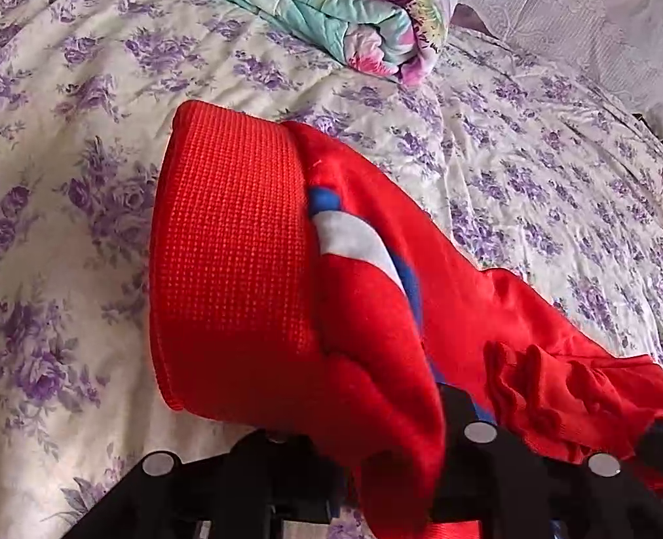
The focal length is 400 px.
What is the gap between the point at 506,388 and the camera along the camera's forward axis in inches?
8.20

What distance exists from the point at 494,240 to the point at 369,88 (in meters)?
0.192

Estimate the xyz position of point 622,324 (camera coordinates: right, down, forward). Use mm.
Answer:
(307, 62, 346)

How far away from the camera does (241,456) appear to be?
0.075 m

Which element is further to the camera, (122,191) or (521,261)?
(521,261)

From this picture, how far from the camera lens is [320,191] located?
9.9 cm

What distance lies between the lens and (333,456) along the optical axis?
0.253ft

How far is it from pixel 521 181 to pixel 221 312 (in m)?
0.442

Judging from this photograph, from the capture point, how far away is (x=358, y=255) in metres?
0.088

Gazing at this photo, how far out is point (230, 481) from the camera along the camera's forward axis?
2.67 inches

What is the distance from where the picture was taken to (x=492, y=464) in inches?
2.61

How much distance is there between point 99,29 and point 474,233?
36.8 cm

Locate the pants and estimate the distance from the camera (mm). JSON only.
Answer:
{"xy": [278, 279], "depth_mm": 81}

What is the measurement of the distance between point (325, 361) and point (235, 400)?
0.84 inches

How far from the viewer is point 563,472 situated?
0.217ft

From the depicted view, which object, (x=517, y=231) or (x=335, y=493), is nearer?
(x=335, y=493)

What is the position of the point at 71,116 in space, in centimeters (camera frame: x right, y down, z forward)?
(-16.4, -9.0, 19.8)

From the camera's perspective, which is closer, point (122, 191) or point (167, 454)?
point (167, 454)
